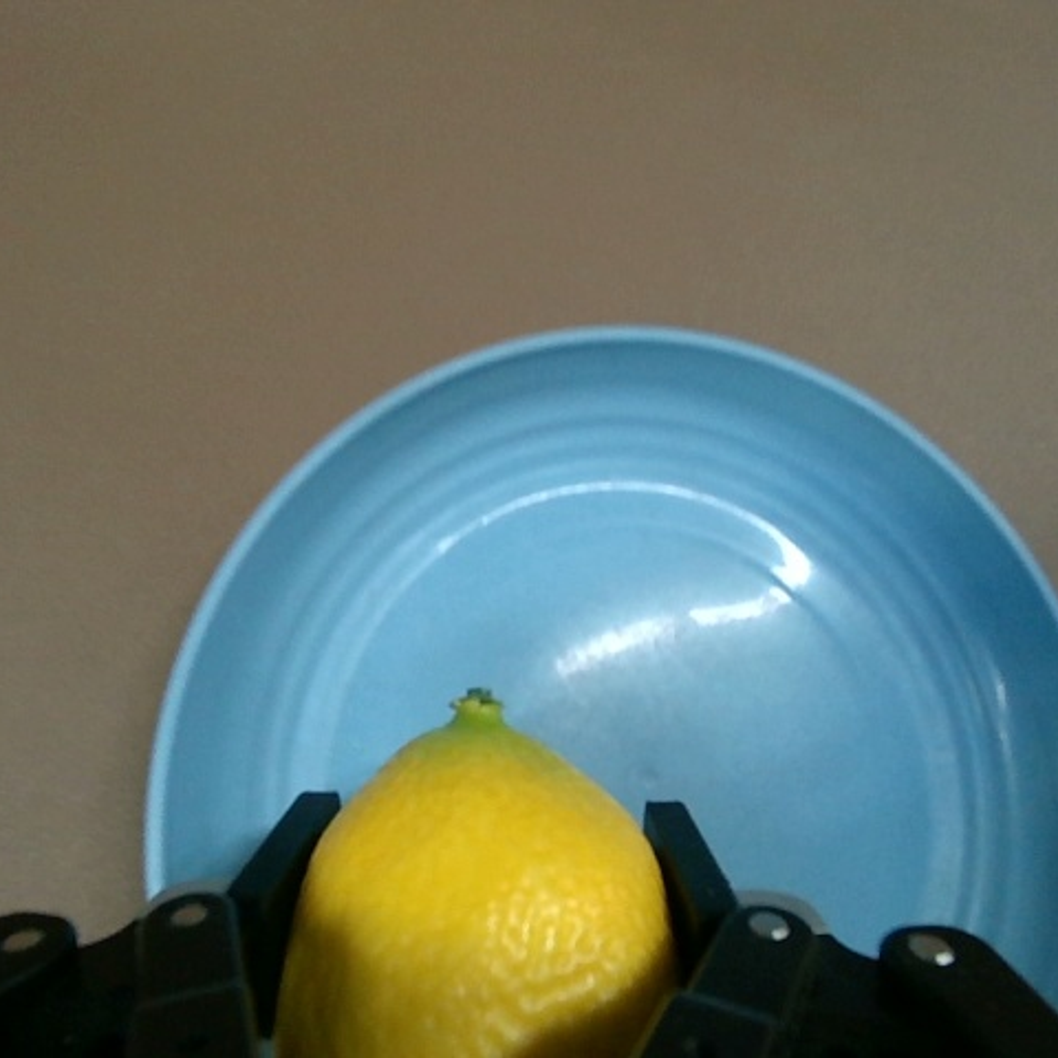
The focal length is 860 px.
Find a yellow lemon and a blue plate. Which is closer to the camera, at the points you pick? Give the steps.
Yellow lemon: pixel (474, 904), depth ≈ 11.5 cm
Blue plate: pixel (717, 571), depth ≈ 20.1 cm
Comparison: 11.5 < 20.1
Closer: yellow lemon
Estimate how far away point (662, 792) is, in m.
0.186
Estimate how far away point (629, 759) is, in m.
0.187
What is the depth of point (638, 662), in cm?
19.3
